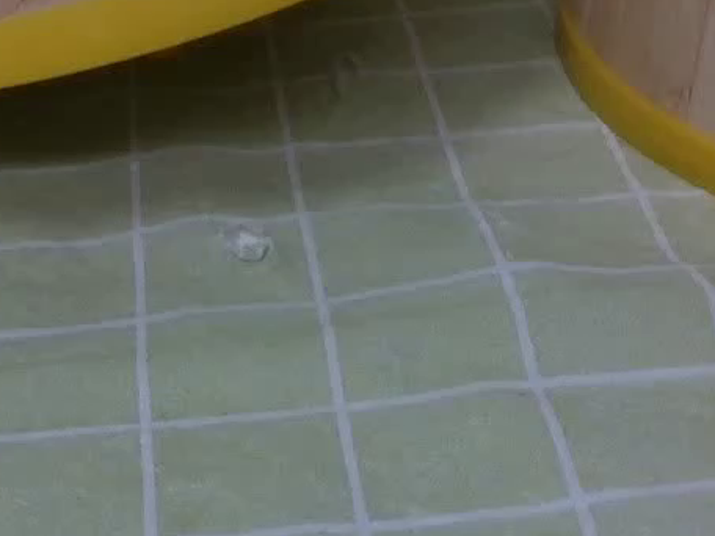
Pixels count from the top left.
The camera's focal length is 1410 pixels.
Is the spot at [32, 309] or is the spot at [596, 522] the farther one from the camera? the spot at [32, 309]
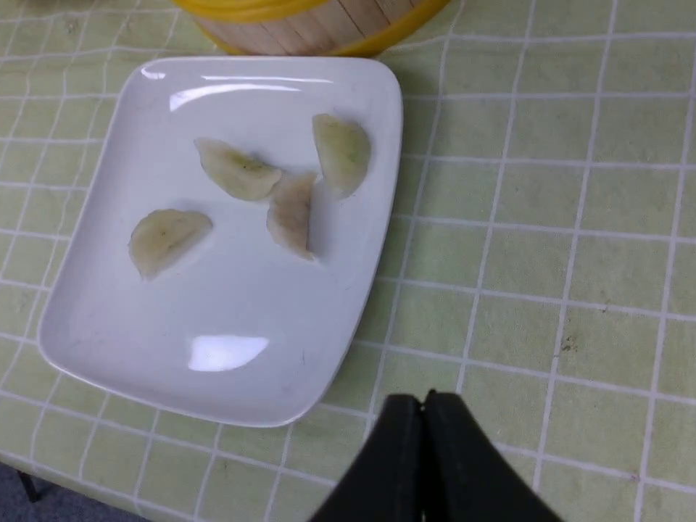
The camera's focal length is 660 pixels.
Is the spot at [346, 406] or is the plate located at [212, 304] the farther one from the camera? the plate located at [212, 304]
